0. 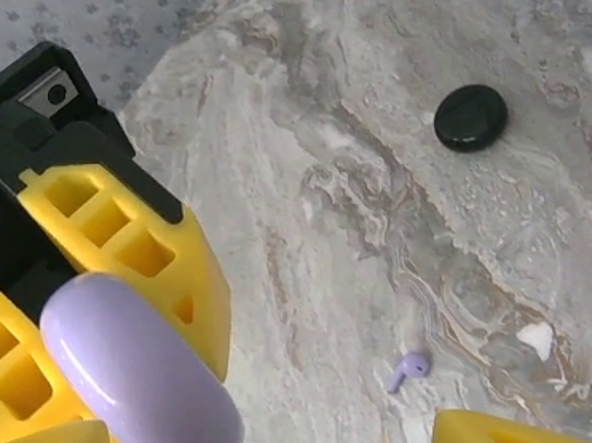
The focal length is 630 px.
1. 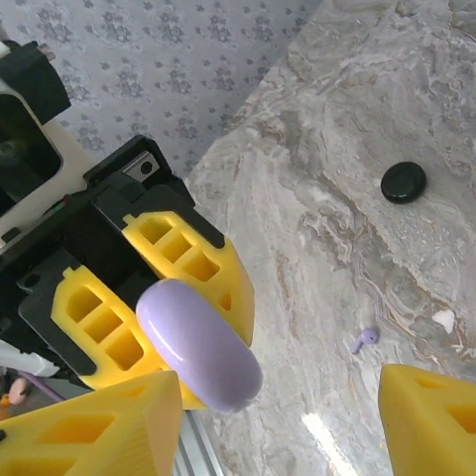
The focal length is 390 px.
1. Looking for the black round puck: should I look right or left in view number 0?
right
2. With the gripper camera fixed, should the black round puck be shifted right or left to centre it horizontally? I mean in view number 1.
left
